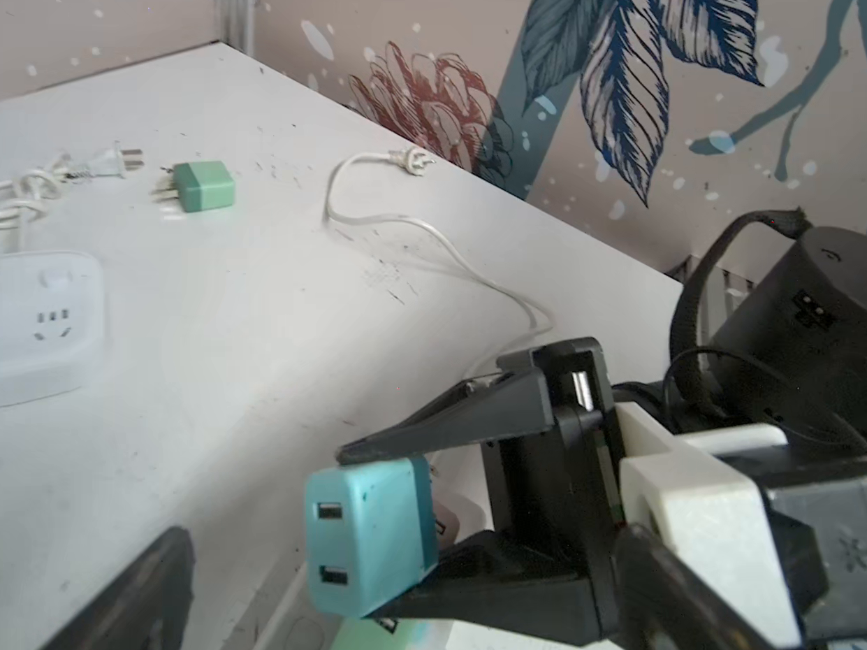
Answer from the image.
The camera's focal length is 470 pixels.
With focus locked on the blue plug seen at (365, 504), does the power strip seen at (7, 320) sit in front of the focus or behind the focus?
behind the focus
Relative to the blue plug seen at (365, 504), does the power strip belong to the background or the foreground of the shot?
the background
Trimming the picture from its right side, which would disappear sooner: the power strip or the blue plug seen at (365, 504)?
the blue plug
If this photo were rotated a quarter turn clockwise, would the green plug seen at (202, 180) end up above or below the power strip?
below
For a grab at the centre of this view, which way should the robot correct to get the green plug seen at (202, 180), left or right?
left
